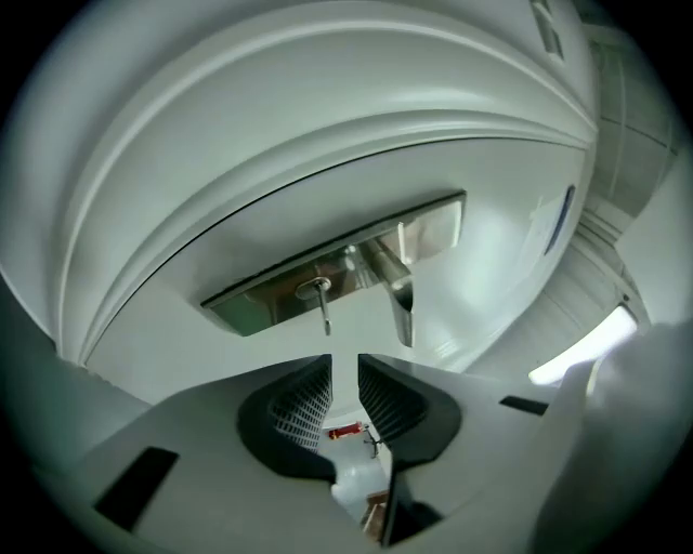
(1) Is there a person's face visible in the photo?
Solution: No, there isn't.
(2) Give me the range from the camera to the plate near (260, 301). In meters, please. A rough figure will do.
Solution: Looks like 0.16 metres.
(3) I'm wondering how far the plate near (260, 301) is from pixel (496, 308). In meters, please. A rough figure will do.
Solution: roughly 0.79 metres
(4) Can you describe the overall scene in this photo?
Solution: A wide-angle view shows a pale door with a shiny metal plate that holds a lever handle and what looks like a key in its lock. The two pale jaws of a gripper with dark textured pads reach in from the bottom. A bright light is visible off to the right, and a small red object can be seen in the background between the jaws.
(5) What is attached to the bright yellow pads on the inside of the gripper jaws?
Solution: The pads are black, not yellow, and nothing is held between them.
